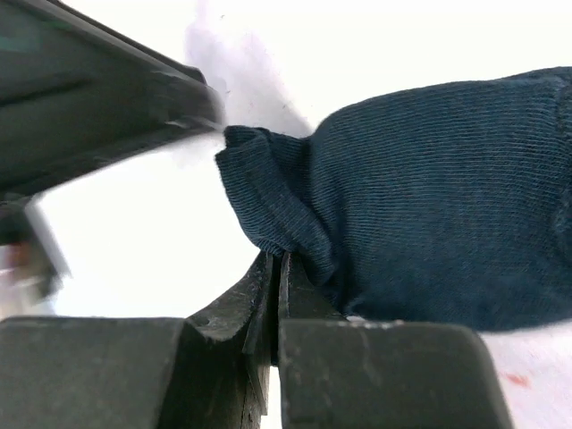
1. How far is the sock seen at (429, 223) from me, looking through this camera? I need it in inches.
4.3 inches
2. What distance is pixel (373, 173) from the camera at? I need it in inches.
4.6 inches
